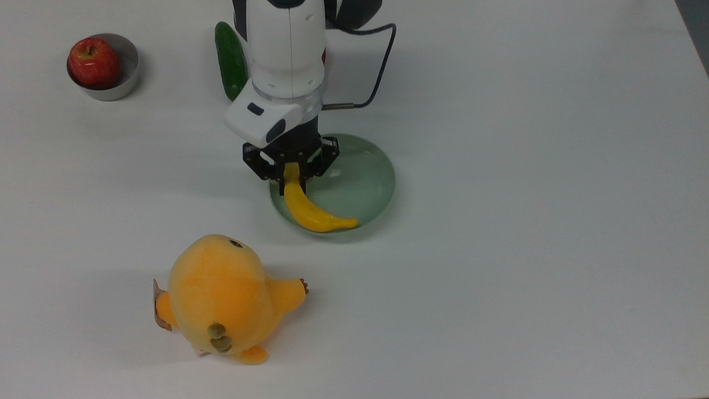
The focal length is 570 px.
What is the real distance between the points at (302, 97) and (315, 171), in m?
0.179
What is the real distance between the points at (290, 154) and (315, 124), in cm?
6.8
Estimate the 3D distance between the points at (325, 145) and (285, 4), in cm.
25.2
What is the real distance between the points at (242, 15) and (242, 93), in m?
0.089
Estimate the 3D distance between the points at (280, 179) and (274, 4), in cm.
30.6
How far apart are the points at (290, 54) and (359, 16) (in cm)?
12.8
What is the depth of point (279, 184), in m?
0.833
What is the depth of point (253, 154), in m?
0.785
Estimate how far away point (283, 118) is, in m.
0.661
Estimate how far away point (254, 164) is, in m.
0.791
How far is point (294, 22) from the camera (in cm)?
57.7
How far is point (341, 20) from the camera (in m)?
0.683
